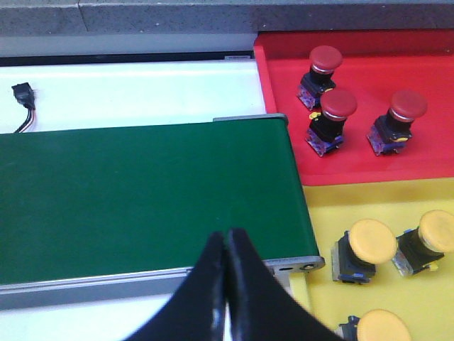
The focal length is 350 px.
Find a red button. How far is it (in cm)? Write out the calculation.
Pixel: (325, 57)
Edges: (310, 58), (342, 58)
Size in the image = 342 - 310 = 32 px
Actual size ≈ 3.6 cm
Distance from the camera = focal length × actual size / size in the image = 350 × 3.6 / 32 = 39.4 cm
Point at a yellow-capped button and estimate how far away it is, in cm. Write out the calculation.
Pixel: (372, 241)
Edges: (353, 250), (391, 231)
Size in the image = √((391 - 353)² + (250 - 231)²) = 42 px
Actual size ≈ 3.6 cm
Distance from the camera = focal length × actual size / size in the image = 350 × 3.6 / 42 = 30.0 cm
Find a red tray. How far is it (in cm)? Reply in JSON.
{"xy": [385, 62], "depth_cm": 52.0}
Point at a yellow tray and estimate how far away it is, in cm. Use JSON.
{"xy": [421, 298], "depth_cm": 33.1}
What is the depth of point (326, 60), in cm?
40.6
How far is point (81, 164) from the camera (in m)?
0.327
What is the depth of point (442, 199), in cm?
39.0
